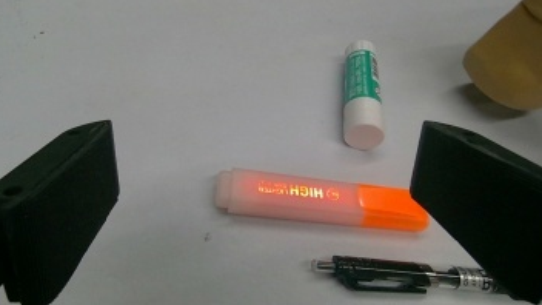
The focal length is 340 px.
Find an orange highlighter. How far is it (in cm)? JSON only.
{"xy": [316, 197], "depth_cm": 18.4}
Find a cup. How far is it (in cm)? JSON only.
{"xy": [524, 46], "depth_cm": 23.4}
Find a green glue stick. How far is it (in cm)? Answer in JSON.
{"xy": [362, 93], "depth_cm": 23.1}
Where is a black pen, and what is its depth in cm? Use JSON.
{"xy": [394, 274], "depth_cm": 17.0}
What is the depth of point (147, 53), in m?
0.26
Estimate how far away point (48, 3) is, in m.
0.27
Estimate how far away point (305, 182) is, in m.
0.19
